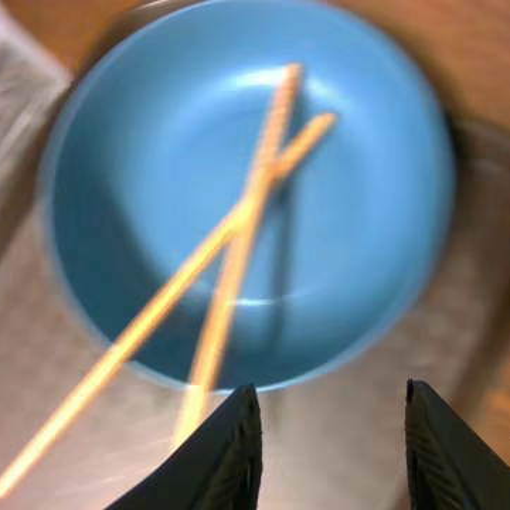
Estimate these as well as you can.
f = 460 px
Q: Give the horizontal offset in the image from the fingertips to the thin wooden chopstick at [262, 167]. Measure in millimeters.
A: left by 33
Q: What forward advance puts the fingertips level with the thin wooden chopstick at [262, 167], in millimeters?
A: 166
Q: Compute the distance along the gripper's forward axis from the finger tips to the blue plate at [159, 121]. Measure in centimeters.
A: 20.5
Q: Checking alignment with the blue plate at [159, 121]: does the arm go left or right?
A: left
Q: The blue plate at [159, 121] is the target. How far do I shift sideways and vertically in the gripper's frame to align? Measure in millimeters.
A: left by 98 and up by 30
